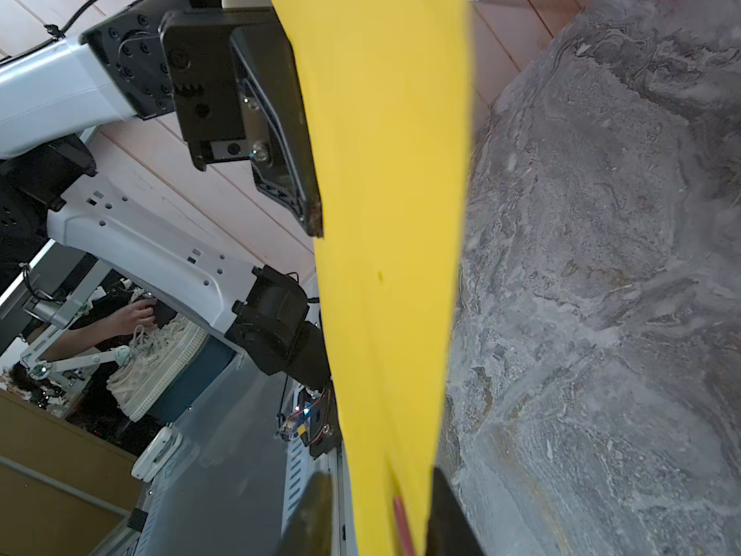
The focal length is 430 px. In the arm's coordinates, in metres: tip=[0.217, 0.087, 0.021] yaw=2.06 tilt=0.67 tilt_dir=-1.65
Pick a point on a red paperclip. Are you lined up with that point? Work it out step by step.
Red paperclip: at (409, 551)
Spot straight below the gripper: (382, 494)
Error right in the image ≈ 0.012 m
Error up in the image ≈ -0.001 m
Image right, in the arm's axes = (cos(yaw), sin(yaw)) = (cos(2.06), sin(2.06)) = (-0.470, 0.883)
Image up, in the arm's axes = (-sin(yaw), cos(yaw)) = (-0.883, -0.470)
Move = error right * image right + error up * image up = 0.012 * (-0.470, 0.883) + (-0.001) * (-0.883, -0.470) = (-0.005, 0.011) m
Target = tip + move = (0.217, 0.087) + (-0.005, 0.011) = (0.212, 0.098) m
Length of the move = sqrt((-0.005)^2 + 0.011^2) = 0.012 m
Lined up (within 0.02 m)? 0.012 < 0.02, so yes
